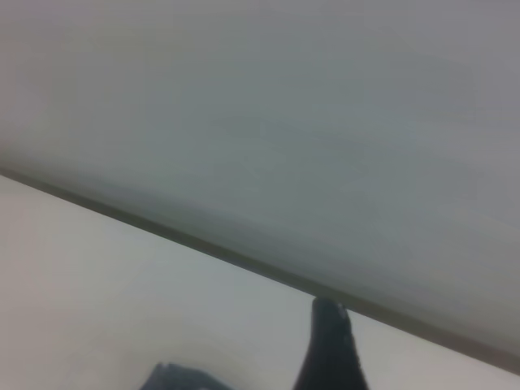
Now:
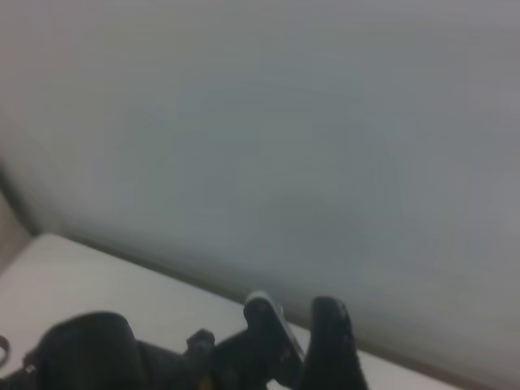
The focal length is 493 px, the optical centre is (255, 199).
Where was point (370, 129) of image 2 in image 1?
[324, 49]
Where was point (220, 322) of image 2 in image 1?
[162, 266]
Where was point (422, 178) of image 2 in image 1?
[381, 109]
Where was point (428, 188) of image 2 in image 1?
[387, 121]
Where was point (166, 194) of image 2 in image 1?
[98, 124]
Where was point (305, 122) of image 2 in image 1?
[249, 39]
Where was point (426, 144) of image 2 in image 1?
[387, 68]
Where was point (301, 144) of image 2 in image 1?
[244, 66]
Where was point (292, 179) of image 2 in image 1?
[236, 109]
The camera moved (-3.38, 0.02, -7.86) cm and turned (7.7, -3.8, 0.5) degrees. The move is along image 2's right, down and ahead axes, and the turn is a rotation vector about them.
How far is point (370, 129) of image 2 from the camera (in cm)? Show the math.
Same point in image 1: (324, 49)
Lens distortion: small
Without the rotation = (324, 49) rotated by (-7.7, 3.8, -0.5) degrees = (354, 117)
Shift in x = 354 - 370 = -16 px
Pixels from centre = 354 - 255 = 99 px
Depth = (focal length * move right - pixels from centre * move ahead) / shift = (493 * (-3.38) - 99 * (-7.86)) / (-16) = (-1666.34 - (-778.14)) / (-16) = -888.2 / (-16) = 55.5 cm
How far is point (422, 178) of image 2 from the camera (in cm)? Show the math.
Same point in image 1: (381, 109)
Lens distortion: small
Without the rotation = (381, 109) rotated by (-7.7, 3.8, -0.5) degrees = (414, 174)
Shift in x = 414 - 422 = -8 px, too small to triangulate
Depth by eye ≈ 57.3 cm
